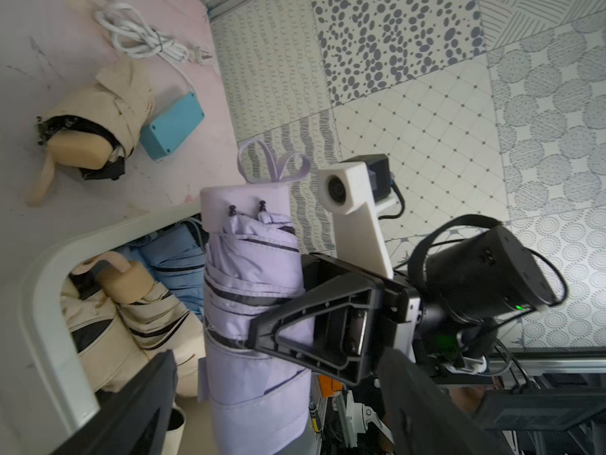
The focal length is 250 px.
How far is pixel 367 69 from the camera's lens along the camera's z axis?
64.6 centimetres

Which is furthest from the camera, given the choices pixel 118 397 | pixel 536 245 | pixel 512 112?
pixel 536 245

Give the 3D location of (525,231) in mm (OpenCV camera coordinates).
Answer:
(505, 8, 640)

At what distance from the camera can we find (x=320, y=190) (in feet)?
0.654

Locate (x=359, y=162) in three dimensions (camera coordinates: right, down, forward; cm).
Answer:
(3.9, -4.3, 18.4)

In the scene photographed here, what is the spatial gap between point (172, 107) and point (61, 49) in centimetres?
14.6

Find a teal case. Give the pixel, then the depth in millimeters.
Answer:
(171, 125), 390 millimeters

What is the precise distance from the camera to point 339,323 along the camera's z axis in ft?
0.568

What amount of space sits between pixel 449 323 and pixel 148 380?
0.861ft

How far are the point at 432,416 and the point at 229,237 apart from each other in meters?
0.106

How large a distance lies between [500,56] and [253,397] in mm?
762

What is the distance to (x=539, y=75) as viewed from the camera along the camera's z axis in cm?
57.6

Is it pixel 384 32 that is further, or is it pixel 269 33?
pixel 269 33

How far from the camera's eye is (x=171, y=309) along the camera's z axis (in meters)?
0.220

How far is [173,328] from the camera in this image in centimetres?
21.5

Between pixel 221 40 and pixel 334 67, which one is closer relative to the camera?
pixel 334 67

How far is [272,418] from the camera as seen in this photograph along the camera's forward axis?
6.17 inches

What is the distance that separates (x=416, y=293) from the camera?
0.581 ft

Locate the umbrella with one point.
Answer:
[250,276]
